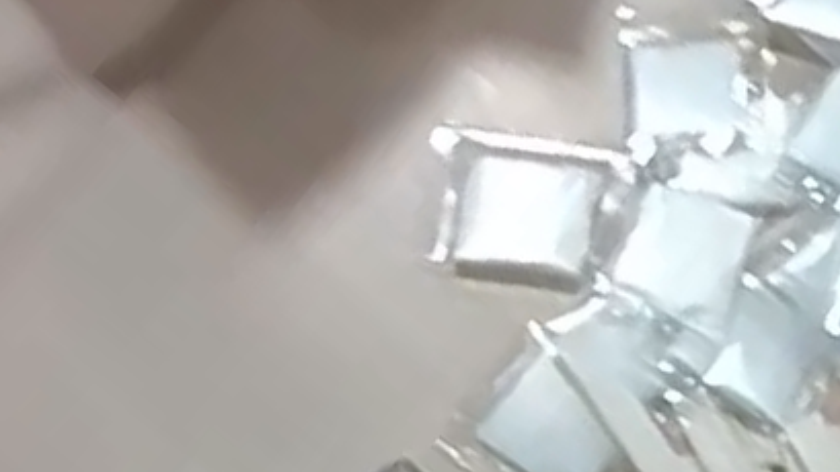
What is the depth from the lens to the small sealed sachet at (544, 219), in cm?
44.3
